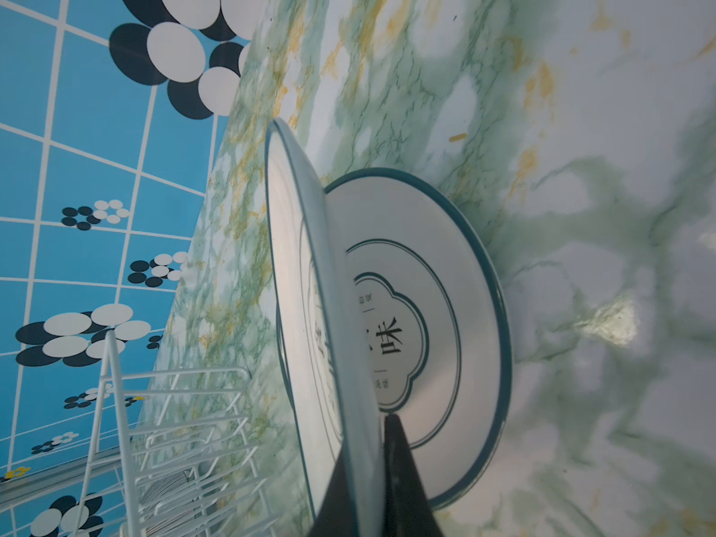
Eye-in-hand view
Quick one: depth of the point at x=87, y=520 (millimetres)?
The depth is 748 millimetres.
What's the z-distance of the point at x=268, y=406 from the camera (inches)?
Roughly 11.5 inches.
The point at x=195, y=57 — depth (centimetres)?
Roughly 34.9 centimetres from the viewpoint.
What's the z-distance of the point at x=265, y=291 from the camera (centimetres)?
Roughly 29.7 centimetres.
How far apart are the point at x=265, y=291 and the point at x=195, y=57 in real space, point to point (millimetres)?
Approximately 274 millimetres.
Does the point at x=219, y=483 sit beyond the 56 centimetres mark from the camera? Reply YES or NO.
NO
